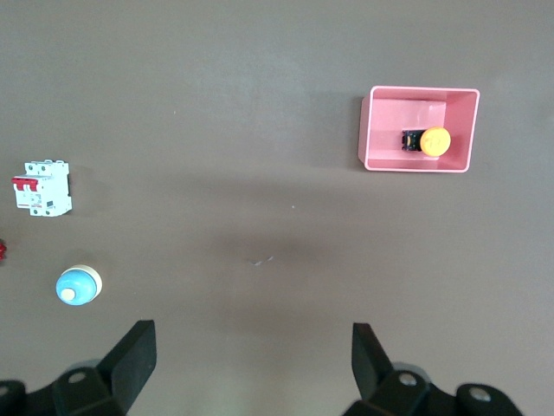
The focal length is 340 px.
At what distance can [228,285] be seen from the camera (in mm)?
560

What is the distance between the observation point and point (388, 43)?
0.480m

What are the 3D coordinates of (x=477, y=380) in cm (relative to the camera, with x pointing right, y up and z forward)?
(36.6, -31.7, 61.3)

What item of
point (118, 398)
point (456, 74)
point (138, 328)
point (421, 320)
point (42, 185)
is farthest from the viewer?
point (421, 320)

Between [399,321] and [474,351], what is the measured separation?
156 millimetres

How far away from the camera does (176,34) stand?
471 millimetres

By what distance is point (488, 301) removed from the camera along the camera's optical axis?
0.576 m

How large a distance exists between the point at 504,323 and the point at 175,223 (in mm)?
594

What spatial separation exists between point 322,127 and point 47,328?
1.883 feet

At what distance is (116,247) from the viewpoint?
21.33 inches

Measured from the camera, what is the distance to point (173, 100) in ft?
1.612

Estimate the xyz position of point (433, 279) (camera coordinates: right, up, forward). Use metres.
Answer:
(0.261, -0.119, 0.565)

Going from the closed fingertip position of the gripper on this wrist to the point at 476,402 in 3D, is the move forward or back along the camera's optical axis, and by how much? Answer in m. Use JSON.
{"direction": "back", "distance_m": 0.071}

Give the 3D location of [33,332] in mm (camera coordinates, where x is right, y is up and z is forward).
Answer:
(-426, -213, 574)

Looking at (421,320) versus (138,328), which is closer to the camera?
(138,328)

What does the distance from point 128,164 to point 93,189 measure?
0.070 meters

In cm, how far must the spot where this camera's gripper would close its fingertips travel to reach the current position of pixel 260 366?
48.7

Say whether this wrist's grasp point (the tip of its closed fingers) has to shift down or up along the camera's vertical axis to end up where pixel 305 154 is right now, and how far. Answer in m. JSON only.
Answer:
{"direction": "up", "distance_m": 0.143}

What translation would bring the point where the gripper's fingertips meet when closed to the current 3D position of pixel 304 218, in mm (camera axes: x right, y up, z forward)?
(51, 45, 373)

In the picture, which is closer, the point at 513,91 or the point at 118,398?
the point at 118,398

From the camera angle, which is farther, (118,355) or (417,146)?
(417,146)

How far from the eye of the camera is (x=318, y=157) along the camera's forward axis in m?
0.515

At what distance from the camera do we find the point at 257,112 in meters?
0.498

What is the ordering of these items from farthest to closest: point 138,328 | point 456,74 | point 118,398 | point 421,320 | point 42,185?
point 421,320 > point 456,74 > point 42,185 > point 138,328 > point 118,398

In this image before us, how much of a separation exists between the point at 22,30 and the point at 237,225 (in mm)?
409

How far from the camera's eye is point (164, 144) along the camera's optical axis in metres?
0.506

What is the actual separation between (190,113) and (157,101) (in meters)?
0.052
